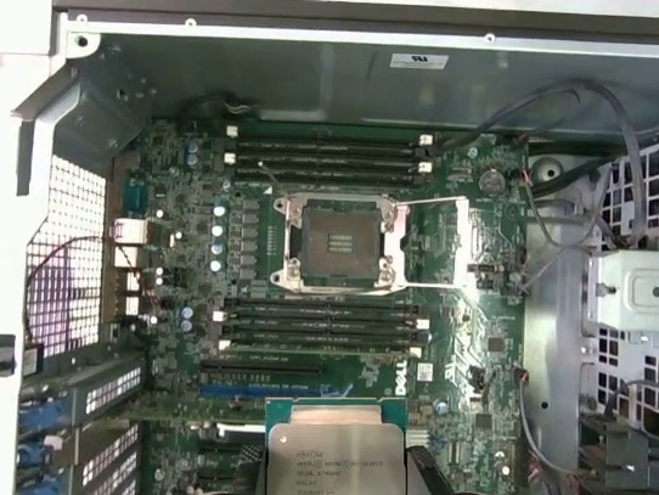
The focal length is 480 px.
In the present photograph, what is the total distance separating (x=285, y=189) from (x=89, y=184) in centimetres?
13.5

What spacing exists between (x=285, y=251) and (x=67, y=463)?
193 millimetres

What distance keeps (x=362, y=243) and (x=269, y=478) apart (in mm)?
239

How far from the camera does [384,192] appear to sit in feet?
1.216

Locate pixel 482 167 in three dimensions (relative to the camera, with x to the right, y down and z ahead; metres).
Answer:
(0.118, -0.062, 0.375)

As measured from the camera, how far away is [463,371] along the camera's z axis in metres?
0.364

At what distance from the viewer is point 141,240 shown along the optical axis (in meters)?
0.334

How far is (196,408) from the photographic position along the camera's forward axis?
1.010 feet

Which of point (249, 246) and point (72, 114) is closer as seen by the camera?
point (72, 114)

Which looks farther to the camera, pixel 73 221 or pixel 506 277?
pixel 506 277

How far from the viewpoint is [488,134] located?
0.377 m

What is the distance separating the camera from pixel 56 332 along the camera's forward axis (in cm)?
26.7

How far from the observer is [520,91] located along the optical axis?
29.5 cm

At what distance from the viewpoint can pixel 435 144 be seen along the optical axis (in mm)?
363

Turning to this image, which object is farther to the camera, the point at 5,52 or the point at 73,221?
the point at 73,221

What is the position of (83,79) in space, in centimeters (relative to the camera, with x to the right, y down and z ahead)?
(-12.2, -8.3, 23.7)

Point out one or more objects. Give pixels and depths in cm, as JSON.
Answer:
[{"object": "cpu", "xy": [333, 483], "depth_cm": 14.2}, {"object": "green motherboard", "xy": [479, 330], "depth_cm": 36.7}]

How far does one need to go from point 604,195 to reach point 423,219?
0.460 feet
